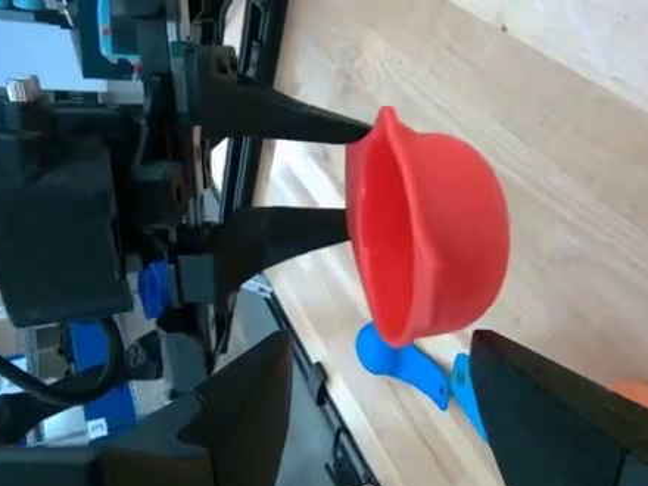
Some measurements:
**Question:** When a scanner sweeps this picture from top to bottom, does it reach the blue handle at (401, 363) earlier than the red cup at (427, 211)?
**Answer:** No.

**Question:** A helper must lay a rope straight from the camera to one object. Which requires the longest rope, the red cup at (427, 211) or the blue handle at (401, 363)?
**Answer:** The blue handle.

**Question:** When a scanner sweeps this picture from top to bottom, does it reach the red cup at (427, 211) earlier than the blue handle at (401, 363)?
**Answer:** Yes.

